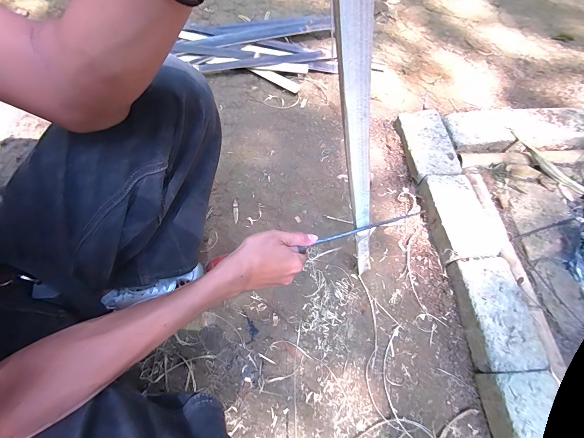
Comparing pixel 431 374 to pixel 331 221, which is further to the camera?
pixel 331 221

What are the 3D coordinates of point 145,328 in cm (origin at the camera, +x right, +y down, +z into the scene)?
(-14.8, 11.1, 29.3)

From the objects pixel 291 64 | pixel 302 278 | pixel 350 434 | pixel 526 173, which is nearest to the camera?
pixel 350 434

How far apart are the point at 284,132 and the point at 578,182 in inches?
30.03

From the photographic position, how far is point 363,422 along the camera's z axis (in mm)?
523

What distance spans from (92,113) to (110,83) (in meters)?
0.04

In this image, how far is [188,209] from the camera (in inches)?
17.08

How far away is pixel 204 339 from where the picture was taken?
567 mm

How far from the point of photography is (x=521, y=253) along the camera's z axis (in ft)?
2.06

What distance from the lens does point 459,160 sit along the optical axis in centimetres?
72.6

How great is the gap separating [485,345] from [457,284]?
0.12 meters

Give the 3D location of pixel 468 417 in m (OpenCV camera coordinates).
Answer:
(0.322, 0.363, 0.528)

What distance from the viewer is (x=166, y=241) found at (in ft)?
1.52

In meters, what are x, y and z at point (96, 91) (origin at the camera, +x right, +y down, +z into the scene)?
(-0.150, -0.098, 0.222)

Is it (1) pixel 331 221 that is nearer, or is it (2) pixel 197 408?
(2) pixel 197 408

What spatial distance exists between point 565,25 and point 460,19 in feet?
1.43

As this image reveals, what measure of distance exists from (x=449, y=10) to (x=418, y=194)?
1027 millimetres

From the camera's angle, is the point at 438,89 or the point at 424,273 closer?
the point at 424,273

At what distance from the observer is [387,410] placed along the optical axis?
53.3 centimetres

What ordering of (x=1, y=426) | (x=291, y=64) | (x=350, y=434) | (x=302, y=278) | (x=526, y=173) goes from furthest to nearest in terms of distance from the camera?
(x=291, y=64)
(x=526, y=173)
(x=302, y=278)
(x=350, y=434)
(x=1, y=426)

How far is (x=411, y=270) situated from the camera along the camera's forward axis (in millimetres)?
656

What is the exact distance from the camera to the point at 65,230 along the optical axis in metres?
0.34

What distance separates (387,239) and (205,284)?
1.605 ft
